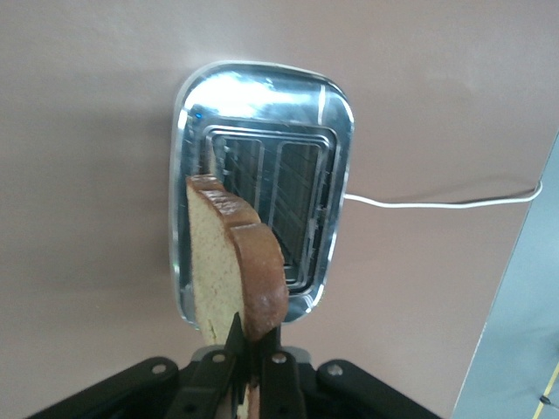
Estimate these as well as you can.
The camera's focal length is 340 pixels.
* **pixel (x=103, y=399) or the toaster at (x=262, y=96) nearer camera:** pixel (x=103, y=399)
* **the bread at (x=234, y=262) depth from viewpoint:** 14.5 centimetres
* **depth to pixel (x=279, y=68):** 26.8 centimetres
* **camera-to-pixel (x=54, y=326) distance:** 46.8 centimetres
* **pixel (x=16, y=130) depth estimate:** 37.5 centimetres
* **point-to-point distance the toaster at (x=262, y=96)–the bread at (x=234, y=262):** 16.3 centimetres
